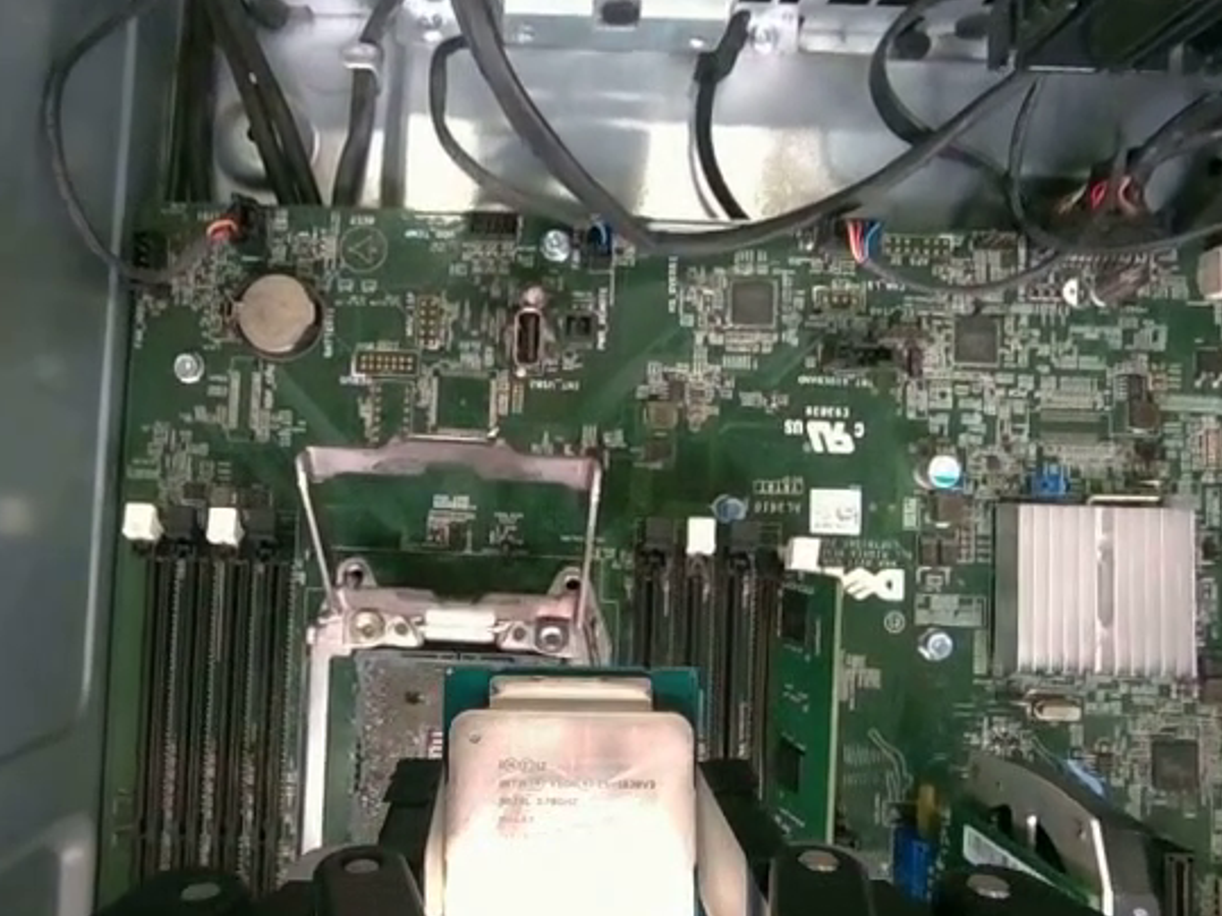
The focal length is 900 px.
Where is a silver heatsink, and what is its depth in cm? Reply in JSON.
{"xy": [1096, 581], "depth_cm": 21.6}
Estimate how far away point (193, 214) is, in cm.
23.7
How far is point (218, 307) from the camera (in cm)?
23.0
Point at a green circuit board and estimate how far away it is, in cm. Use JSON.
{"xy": [767, 391], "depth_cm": 23.2}
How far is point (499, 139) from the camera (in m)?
0.25
